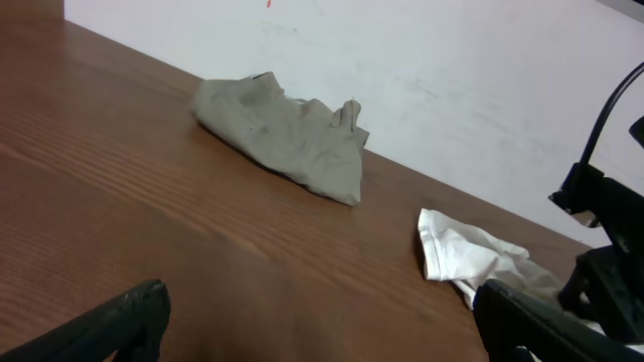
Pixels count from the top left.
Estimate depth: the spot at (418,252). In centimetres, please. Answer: About 42.7 cm.
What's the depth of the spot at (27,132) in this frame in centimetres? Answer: About 34.1 cm.
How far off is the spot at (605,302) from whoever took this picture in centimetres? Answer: About 23.7 cm.
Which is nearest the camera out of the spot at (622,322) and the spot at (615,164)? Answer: The spot at (622,322).
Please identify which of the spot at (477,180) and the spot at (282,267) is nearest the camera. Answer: The spot at (282,267).
